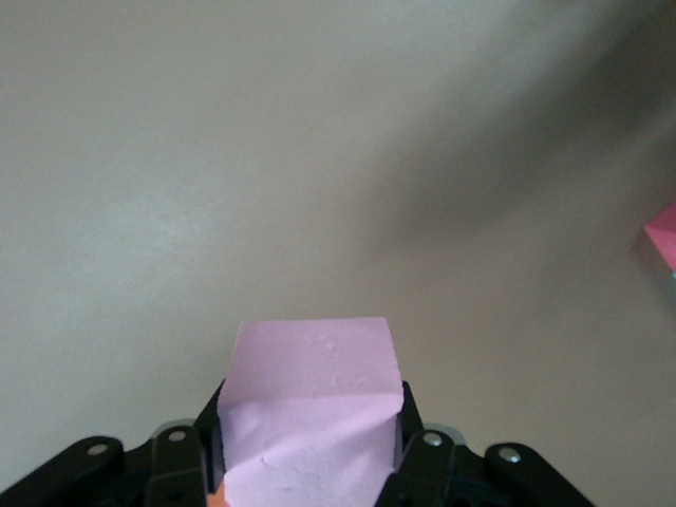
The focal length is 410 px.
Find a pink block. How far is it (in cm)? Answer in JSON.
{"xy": [311, 400], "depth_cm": 12.7}
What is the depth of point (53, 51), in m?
0.305
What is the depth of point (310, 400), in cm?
12.7
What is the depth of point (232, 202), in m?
0.346
